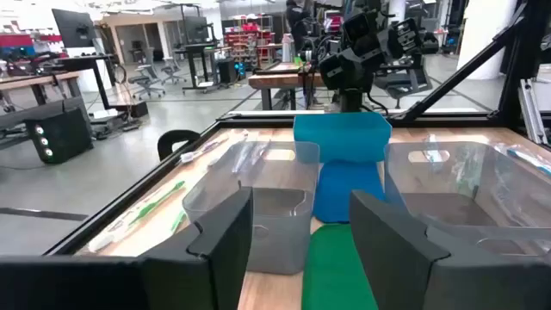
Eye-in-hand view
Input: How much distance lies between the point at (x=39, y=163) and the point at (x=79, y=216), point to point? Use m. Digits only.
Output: 1.54
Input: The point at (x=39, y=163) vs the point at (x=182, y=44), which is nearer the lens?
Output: point at (x=39, y=163)
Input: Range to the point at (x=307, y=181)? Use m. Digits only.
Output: 0.47
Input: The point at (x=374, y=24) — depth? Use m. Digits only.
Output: 0.53
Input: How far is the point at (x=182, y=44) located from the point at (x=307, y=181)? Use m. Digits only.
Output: 4.92
